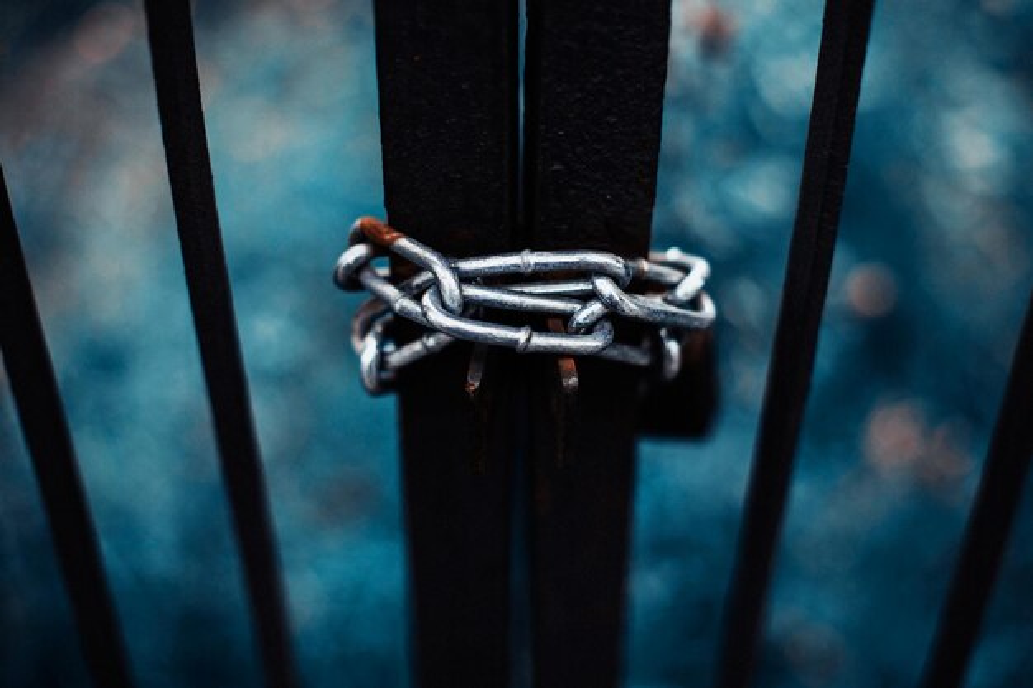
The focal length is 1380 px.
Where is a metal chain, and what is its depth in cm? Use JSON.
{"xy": [489, 287], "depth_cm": 43.0}
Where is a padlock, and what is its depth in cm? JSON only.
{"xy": [682, 390], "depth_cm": 54.9}
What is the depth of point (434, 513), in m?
0.517
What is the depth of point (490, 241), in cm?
46.3
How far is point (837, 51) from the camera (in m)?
0.449
